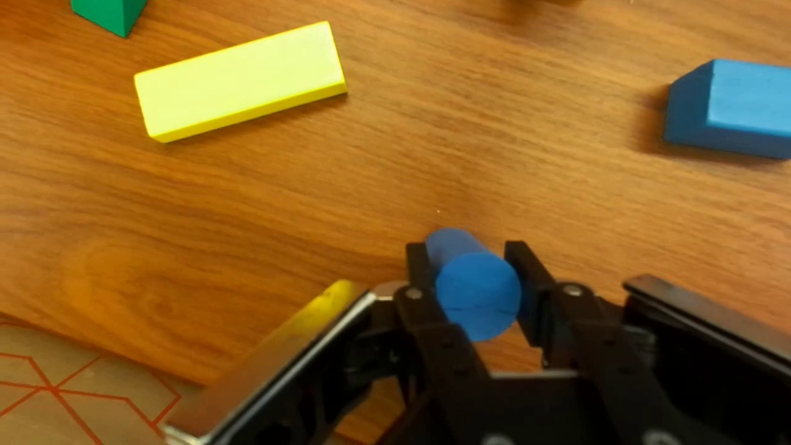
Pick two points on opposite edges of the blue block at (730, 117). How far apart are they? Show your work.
Physical span ~ 4.1 cm
Edges: (726, 150), (738, 61)
Span in the image = sqrt((738 - 726)**2 + (150 - 61)**2) = 90 px
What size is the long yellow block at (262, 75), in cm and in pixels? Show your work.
Physical span ~ 9.3 cm
Edges: (142, 110), (337, 55)
Span in the image = sqrt((337 - 142)**2 + (110 - 55)**2) = 203 px
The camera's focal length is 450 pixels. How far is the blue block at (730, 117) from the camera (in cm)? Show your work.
Distance = focal length * physical span / span in the image = 450 * 4.1 / 90 = 20.5 cm
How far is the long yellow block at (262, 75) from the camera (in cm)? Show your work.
Distance = focal length * physical span / span in the image = 450 * 9.3 / 203 = 20.6 cm
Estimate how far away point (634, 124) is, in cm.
22.2
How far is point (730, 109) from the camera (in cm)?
19.3
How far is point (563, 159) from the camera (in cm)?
22.3
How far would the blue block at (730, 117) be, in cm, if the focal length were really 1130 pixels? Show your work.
Distance = focal length * physical span / span in the image = 1130 * 4.1 / 90 = 51.5 cm
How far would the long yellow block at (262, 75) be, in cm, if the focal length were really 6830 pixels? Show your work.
Distance = focal length * physical span / span in the image = 6830 * 9.3 / 203 = 312.9 cm
